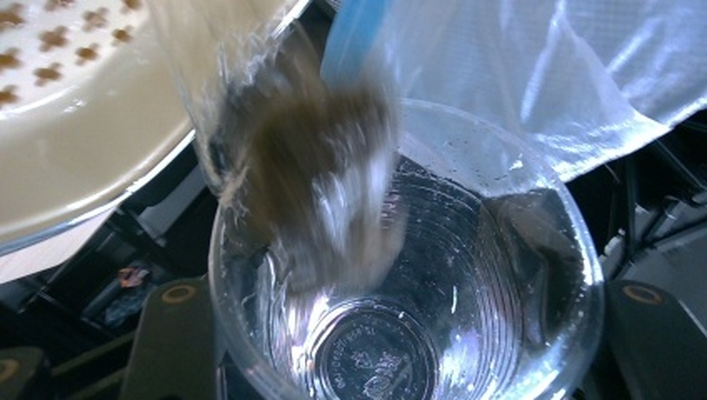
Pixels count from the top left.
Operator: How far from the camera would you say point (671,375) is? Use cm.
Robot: 5.1 cm.
